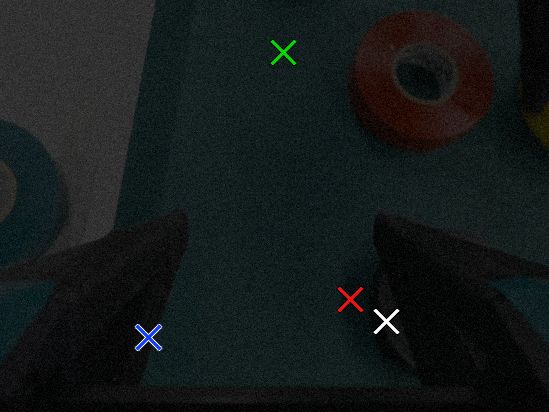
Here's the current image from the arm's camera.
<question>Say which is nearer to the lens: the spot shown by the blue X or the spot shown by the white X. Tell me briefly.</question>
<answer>Closer: the spot shown by the blue X</answer>
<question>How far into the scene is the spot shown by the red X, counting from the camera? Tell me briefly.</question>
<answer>26.3 centimeters or so.</answer>
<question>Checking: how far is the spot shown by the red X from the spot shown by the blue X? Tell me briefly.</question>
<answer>Around 14.7 centimeters, point to point.</answer>
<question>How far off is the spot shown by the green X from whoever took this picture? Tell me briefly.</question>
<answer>Close to 29.9 centimeters.</answer>
